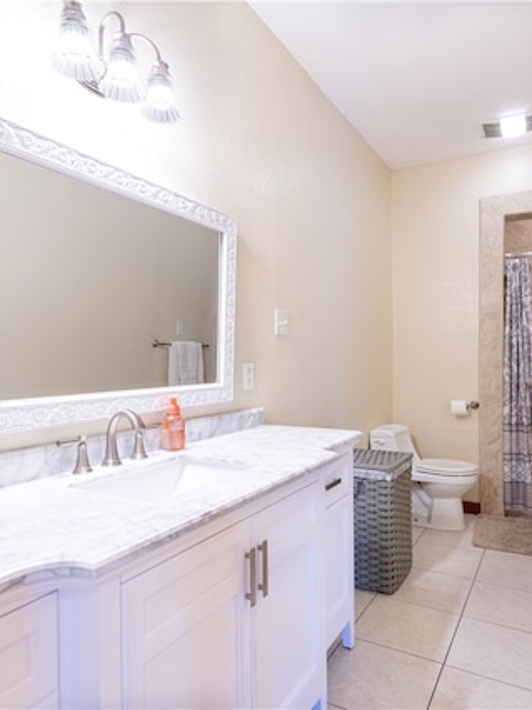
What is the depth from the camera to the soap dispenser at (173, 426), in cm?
150.6
